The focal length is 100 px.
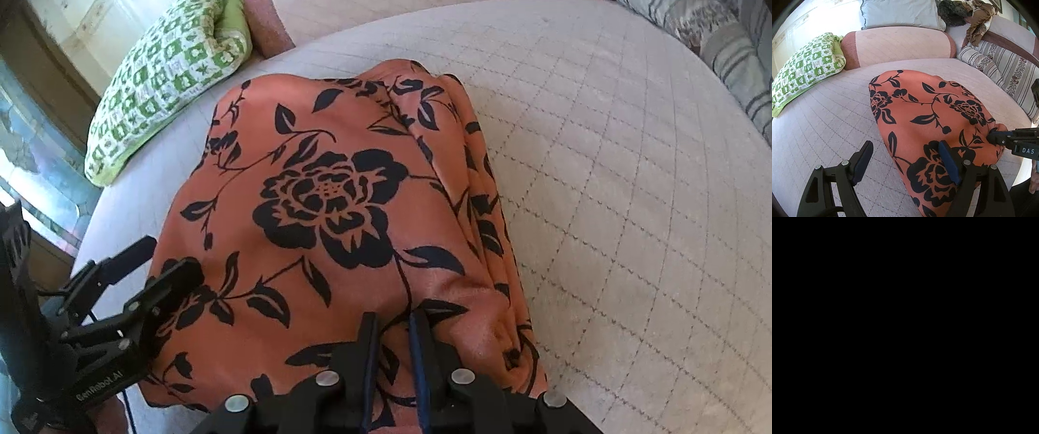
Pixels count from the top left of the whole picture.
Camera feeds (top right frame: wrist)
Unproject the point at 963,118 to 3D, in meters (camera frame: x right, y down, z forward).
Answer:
(0.086, 0.006, 0.134)

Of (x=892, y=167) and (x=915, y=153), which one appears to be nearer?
(x=915, y=153)

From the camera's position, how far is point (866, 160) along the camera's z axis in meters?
0.09

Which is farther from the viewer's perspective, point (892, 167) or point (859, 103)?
point (859, 103)

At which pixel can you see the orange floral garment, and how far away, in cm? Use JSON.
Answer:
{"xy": [927, 120], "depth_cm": 12.9}

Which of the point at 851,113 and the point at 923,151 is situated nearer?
the point at 923,151

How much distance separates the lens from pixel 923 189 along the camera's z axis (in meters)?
0.08

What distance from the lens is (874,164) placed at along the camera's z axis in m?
0.15

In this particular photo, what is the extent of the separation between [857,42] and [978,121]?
592 millimetres

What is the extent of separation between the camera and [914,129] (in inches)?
4.67

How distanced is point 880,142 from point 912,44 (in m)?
0.56

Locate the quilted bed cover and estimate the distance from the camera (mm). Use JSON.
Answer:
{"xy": [826, 120], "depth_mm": 201}

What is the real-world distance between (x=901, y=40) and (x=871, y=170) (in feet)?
1.96

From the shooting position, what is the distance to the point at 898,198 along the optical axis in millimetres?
108

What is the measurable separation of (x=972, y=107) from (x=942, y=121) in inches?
3.42

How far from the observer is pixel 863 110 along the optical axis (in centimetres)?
22.8

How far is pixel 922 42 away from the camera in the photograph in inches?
19.91

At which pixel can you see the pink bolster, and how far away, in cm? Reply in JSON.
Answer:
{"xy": [898, 44], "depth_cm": 46.8}

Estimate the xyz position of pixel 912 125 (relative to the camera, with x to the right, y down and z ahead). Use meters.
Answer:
(0.008, 0.014, 0.123)

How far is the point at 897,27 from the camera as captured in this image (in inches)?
17.95
